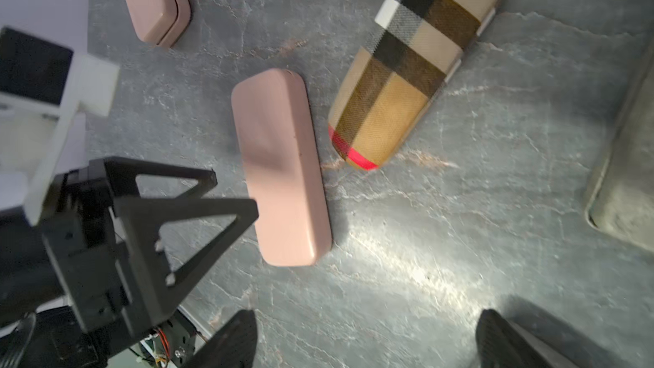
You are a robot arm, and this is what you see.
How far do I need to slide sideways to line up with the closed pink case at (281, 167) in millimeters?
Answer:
left 71
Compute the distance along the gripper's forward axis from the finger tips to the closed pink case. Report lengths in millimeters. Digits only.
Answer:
153
